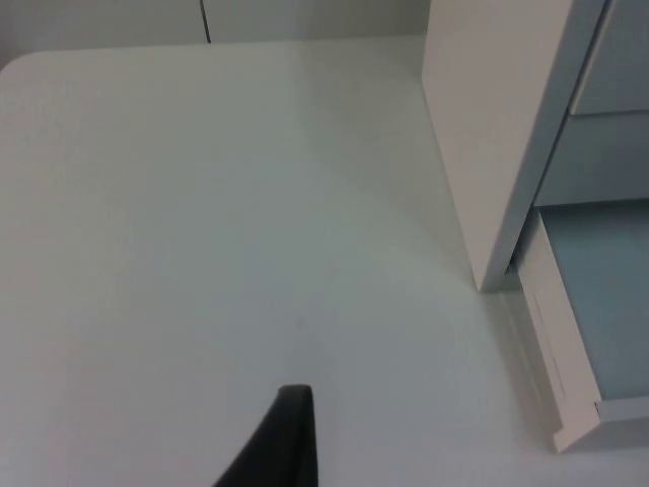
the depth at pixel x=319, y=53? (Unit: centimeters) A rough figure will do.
It's about 64 centimeters away.

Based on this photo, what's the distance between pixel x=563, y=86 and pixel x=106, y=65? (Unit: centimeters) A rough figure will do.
48 centimeters

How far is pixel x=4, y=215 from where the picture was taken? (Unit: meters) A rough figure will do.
0.51 meters.

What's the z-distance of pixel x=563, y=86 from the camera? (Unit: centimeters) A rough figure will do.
I'd say 31 centimeters.

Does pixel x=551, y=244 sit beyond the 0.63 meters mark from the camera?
no

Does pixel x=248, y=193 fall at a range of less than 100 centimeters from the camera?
yes

